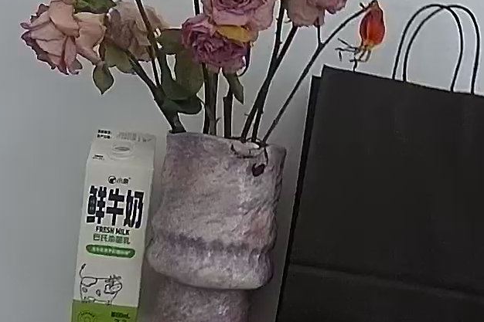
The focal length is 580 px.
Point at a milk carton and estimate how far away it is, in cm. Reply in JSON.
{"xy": [107, 269], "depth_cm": 61.6}
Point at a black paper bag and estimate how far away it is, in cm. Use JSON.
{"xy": [420, 185], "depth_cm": 54.5}
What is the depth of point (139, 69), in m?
0.545
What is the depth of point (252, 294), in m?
0.641
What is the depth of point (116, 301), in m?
0.622
